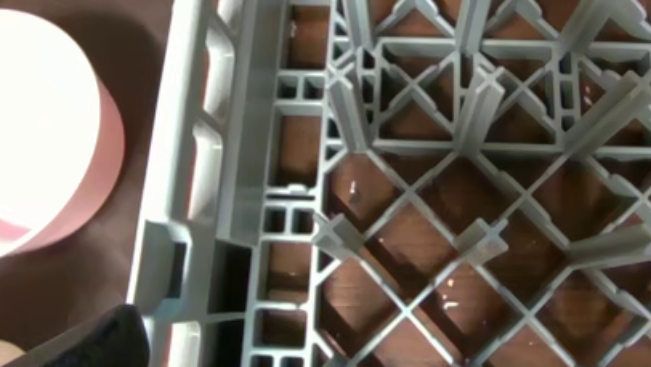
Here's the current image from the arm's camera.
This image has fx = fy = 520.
Compute the depth of the point at column 121, row 92 in camera coordinates. (in cm)
29.6 cm

Of the two, the point at column 129, row 64 and the point at column 435, row 278, which one is farther back?
The point at column 129, row 64

How far into the scene is the point at column 125, row 127, counting from the camera? (in cm)
29.1 cm

How far would I have to move to get from the point at column 435, row 278 to the point at column 262, row 0 in a straight line? (in cm)
15.2 cm

9.9 cm — is the point at column 262, row 0 closer than that to the camera? Write 1 for yes and 0 for no.
0

What's the depth to the point at column 438, row 77? (in cm)
25.9 cm

I'd like the distance from the camera to the point at column 32, row 64. (in cm)
27.3 cm

